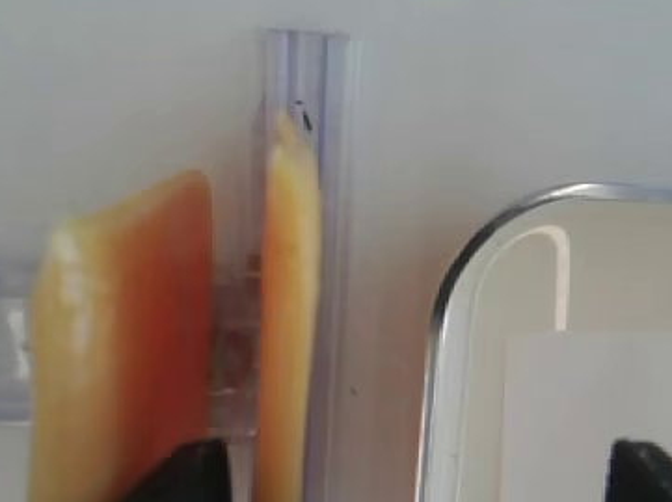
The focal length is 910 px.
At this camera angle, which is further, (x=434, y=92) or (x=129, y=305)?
(x=434, y=92)

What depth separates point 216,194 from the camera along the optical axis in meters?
0.191

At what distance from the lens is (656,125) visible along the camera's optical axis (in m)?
0.187

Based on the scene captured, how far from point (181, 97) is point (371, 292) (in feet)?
0.184

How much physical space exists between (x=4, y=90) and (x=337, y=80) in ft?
0.215

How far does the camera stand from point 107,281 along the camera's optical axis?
0.323 feet

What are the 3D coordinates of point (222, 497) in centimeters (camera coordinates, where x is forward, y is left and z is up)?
(11.7, 1.4, -3.1)

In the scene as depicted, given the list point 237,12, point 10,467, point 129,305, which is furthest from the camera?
point 10,467

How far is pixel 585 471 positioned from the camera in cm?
20.7

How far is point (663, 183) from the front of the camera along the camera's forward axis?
0.622 feet

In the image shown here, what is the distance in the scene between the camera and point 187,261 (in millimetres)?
153

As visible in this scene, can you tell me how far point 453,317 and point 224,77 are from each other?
68 millimetres

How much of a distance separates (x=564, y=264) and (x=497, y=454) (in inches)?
1.84

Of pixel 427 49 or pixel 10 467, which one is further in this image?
pixel 10 467

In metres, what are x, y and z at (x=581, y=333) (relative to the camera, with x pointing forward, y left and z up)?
(0.199, -0.055, -0.018)

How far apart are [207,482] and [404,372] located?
97 mm

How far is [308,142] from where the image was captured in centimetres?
18.7

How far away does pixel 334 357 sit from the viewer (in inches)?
7.87

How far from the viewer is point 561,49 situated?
0.603ft

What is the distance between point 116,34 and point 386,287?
0.244ft

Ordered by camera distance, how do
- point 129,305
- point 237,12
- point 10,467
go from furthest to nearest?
point 10,467
point 237,12
point 129,305

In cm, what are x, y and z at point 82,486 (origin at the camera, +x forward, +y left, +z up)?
(9.9, 2.7, -2.5)
